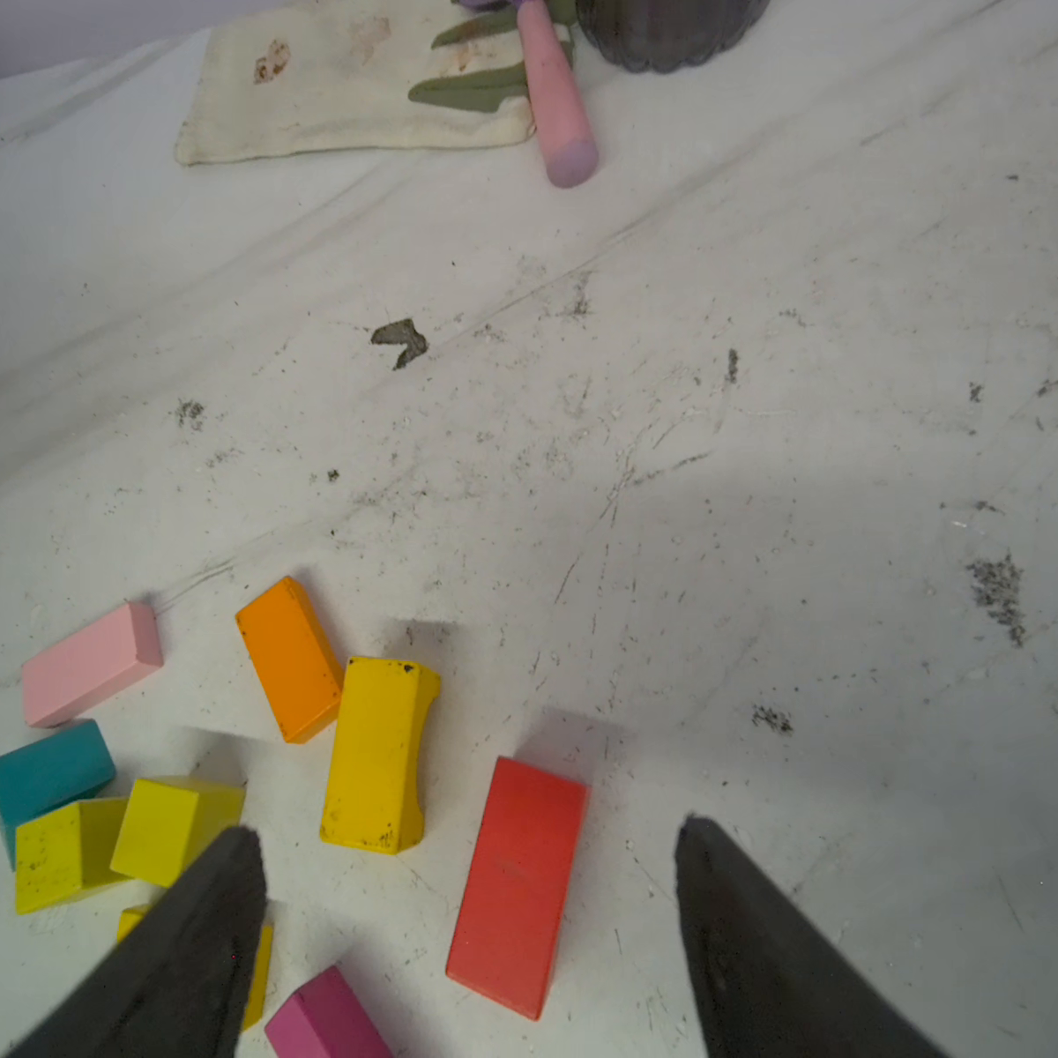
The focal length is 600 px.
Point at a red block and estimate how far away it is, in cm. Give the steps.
Position in the image: (518, 889)
Endpoints: (468, 877), (565, 900)
Size in the image = √((565 - 468)² + (900 - 877)²) = 100 px
Real size ≈ 3.0 cm
Depth = focal length · real size / size in the image = 600 · 3.0 / 100 = 18.0 cm
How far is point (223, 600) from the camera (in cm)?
27.6
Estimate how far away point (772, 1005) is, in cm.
6.6
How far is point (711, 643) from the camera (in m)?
0.216
